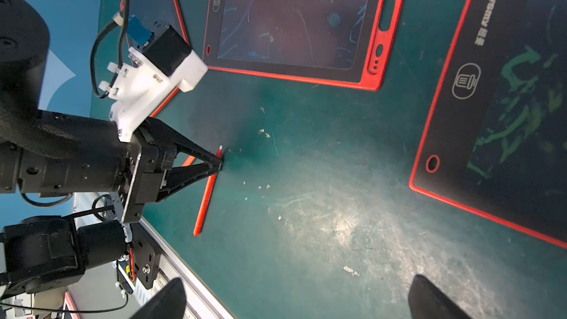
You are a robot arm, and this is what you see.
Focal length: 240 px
How far ahead of the fingertips, along the gripper's axis, is the writing tablet located at (294, 14)?
(A) 1.25 m
(B) 0.36 m
(C) 0.20 m
(D) 0.68 m
C

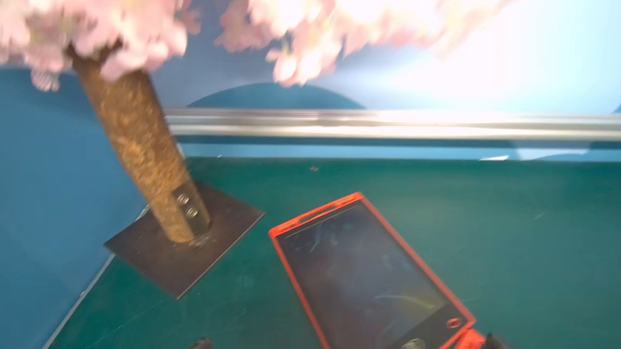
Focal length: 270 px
How far ahead of the fingertips, along the gripper's axis, is the dark base plate located at (178, 251)?
(A) 0.19 m
(B) 0.35 m
A

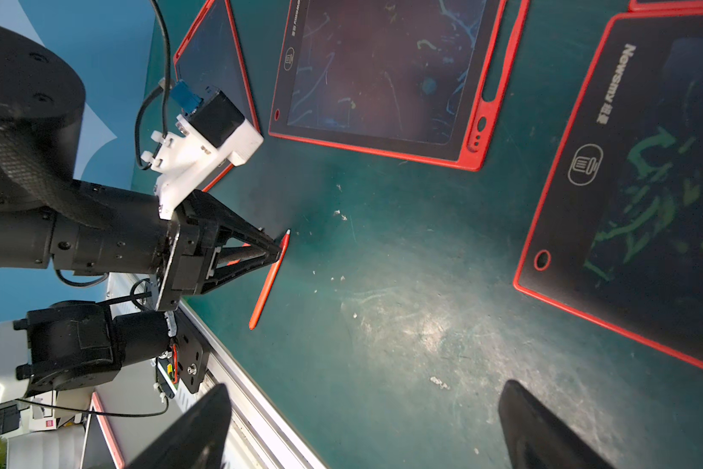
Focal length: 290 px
How far ahead of the fingertips, along the gripper's axis, is the round bin icon located at (585, 164)?
(A) 0.18 m
(B) 0.10 m
B

